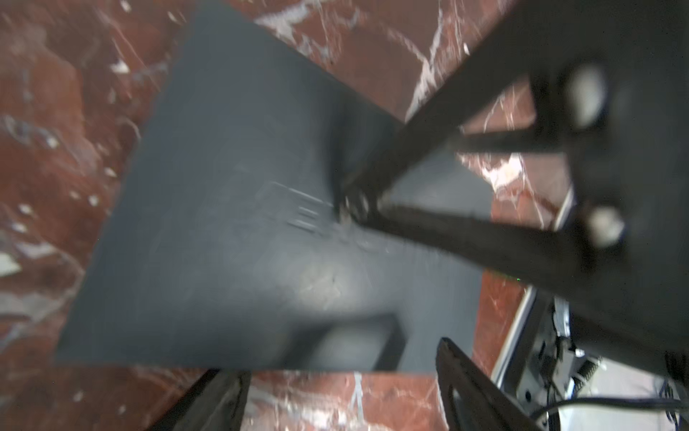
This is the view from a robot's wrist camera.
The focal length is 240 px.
Measured from the fingertips, the grey slab located at (x=230, y=277) is 0.051 meters away.
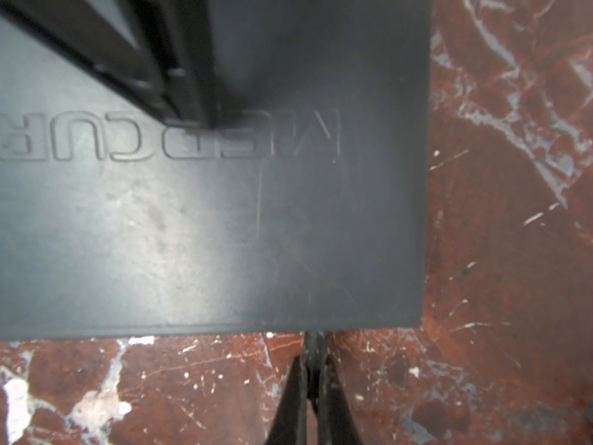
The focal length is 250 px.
Measured from the fingertips, the dark grey slab located at (x=133, y=227) is 0.074 meters away.
